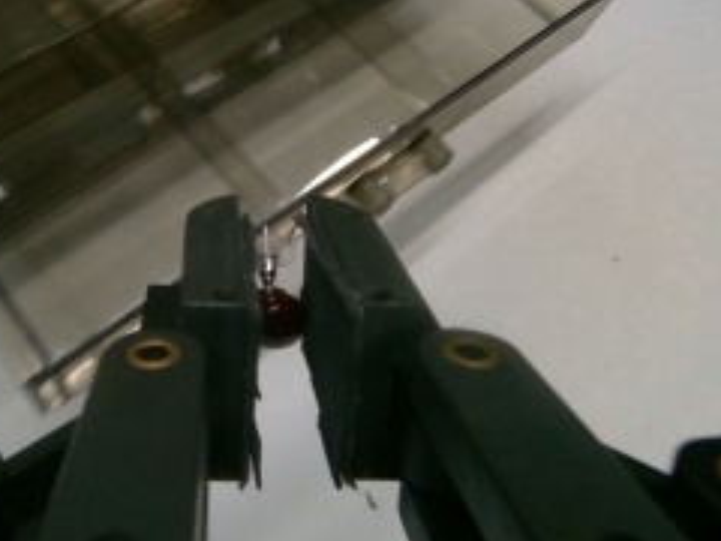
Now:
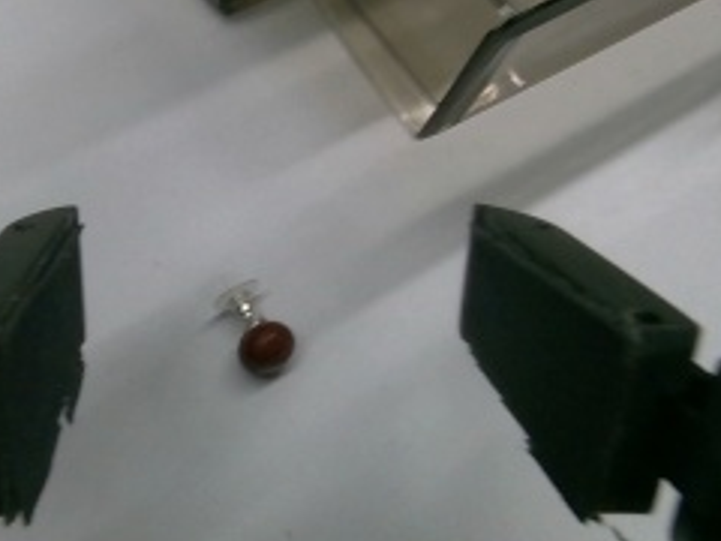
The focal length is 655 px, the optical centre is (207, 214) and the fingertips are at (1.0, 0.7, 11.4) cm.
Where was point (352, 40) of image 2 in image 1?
out of view
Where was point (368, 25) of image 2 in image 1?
[6, 306]
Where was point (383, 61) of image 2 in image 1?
[14, 343]
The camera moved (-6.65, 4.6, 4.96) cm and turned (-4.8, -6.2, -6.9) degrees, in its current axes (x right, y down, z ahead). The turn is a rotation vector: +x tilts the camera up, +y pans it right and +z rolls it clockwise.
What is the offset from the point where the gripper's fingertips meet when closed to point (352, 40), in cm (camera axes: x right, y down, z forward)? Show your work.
In image 1: out of view, so can't triangulate
Depth by eye ~ 12.6 cm
Right of the camera = (x - centre x) * depth / focal length = (352 - 207) * 12.6 / 655 = 2.8 cm
Down from the camera = (y - centre y) * depth / focal length = (40 - 214) * 12.6 / 655 = -3.3 cm
Offset = (right, down, depth) - fingertips = (2.8, -3.3, 12.6) - (1.0, 0.7, 11.4) = (1.8, -4.0, 1.2) cm
Between the fingers? no
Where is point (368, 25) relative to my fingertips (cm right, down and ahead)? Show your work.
In image 1: (6, 306)
Lens distortion: small
Without the rotation = (6, 306) rotated by (4.8, 6.2, 6.9) degrees = (76, 229)
Disparity in x = 76 - 368 = -292 px
Pixels from centre = 76 - 207 = -131 px
Depth = (focal length * move right - pixels from centre * move ahead) / disparity = (655 * (-6.65) - (-131) * 4.96) / (-292) = (-4355.75 - (-649.76)) / (-292) = -3705.99 / (-292) = 12.7 cm
Right of the camera = (x - centre x) * depth / focal length = (368 - 207) * 12.7 / 655 = 3.1 cm
Down from the camera = (y - centre y) * depth / focal length = (25 - 214) * 12.7 / 655 = -3.7 cm
Offset = (right, down, depth) - fingertips = (3.1, -3.7, 12.7) - (1.0, 0.7, 11.4) = (2.1, -4.4, 1.3) cm
Between the fingers? no
